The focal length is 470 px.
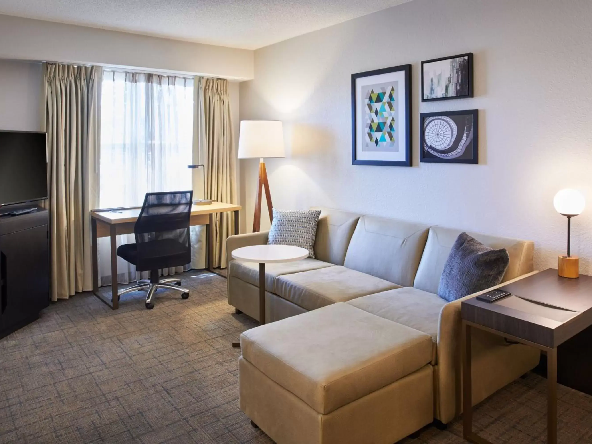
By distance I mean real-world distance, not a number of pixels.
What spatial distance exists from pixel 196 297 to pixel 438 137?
2.62m

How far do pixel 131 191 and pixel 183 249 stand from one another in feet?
3.32

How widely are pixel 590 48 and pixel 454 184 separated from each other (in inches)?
44.7

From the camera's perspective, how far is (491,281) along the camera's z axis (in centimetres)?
254

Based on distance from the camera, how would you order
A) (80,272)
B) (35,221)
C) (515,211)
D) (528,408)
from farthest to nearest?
(80,272) → (35,221) → (515,211) → (528,408)

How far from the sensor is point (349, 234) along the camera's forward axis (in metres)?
3.87

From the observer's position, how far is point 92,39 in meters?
4.31

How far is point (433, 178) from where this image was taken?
3.46 metres

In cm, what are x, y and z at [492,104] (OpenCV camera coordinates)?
(128, -76, 304)

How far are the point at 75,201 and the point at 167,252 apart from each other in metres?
1.05

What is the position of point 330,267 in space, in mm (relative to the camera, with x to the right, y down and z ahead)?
(270, 356, 3717)

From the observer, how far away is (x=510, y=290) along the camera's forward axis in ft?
7.78

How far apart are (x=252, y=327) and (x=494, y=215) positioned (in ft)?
6.57

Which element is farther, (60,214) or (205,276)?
(205,276)

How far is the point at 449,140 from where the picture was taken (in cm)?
330

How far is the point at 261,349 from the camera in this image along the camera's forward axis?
2.22 m

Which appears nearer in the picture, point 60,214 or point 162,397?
point 162,397

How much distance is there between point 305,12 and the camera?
152 inches

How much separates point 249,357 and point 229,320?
1.58 m

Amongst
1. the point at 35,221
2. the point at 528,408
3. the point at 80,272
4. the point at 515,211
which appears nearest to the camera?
the point at 528,408

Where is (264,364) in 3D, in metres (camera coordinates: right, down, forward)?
(-0.15, 0.66, 2.19)

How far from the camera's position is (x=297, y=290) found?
3.25 meters
